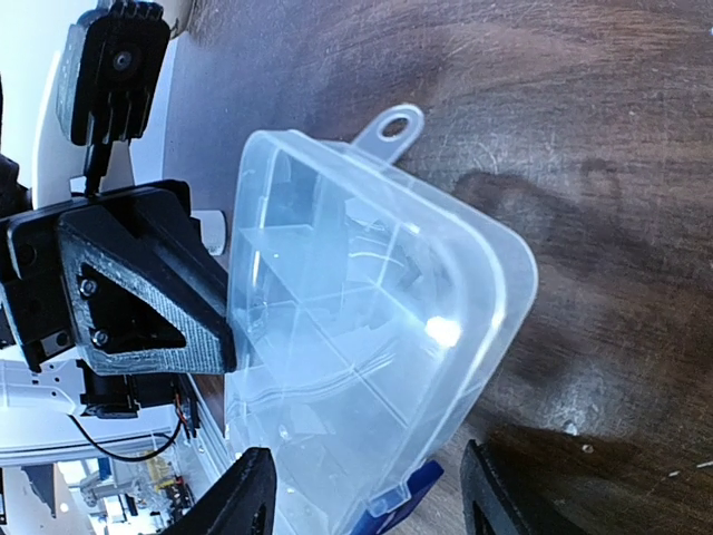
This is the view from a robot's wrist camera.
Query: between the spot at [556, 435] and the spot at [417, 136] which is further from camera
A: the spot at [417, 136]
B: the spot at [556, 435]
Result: A
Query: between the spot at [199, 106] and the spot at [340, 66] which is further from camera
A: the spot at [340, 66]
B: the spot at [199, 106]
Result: B
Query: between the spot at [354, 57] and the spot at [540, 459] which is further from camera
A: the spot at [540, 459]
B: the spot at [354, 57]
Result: B
